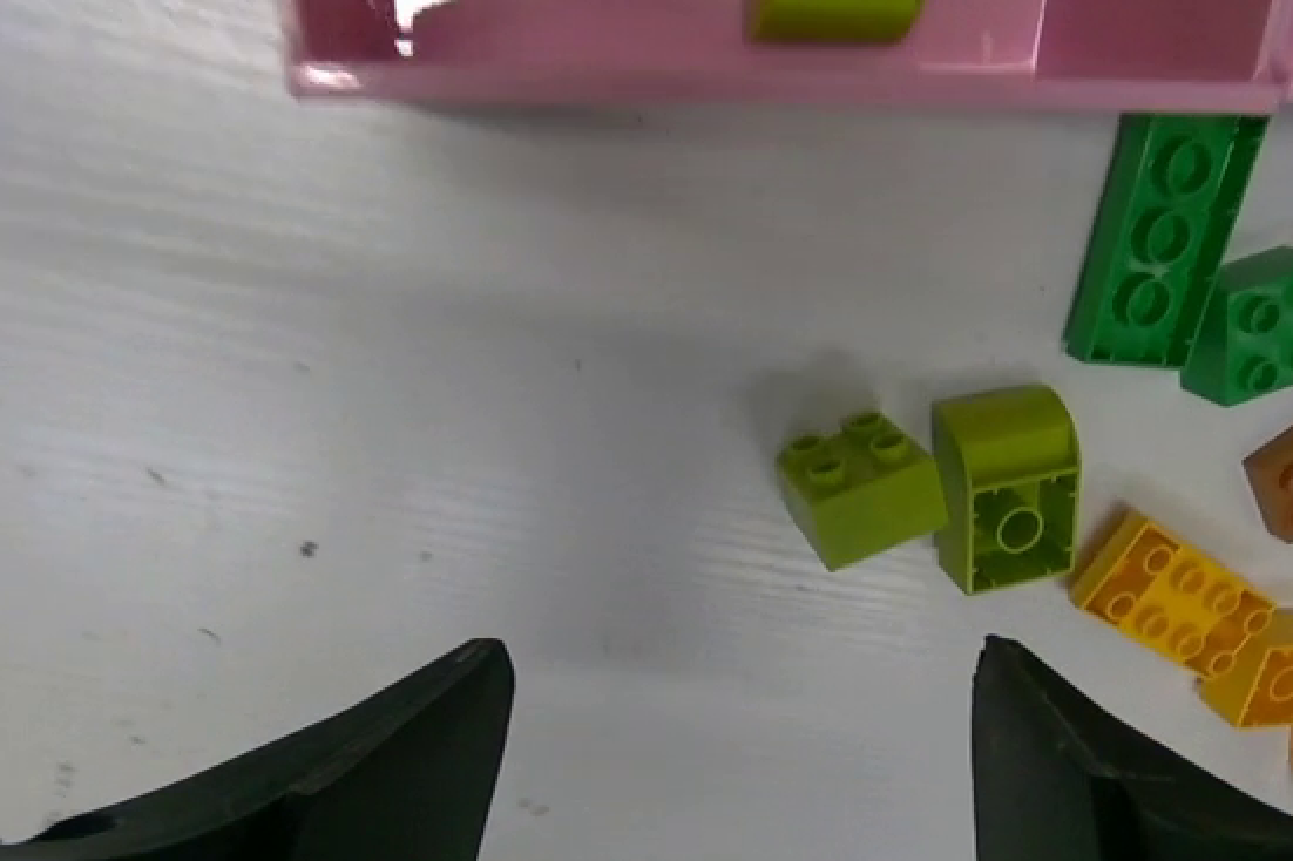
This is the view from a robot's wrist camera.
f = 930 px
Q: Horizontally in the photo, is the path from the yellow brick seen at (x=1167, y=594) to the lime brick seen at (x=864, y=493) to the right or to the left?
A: left
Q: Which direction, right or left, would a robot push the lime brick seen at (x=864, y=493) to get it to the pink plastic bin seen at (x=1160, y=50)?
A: right
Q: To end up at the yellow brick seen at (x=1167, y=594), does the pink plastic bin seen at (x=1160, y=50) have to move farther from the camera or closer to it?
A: farther
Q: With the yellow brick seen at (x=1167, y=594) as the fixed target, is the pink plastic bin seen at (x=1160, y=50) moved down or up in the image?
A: down
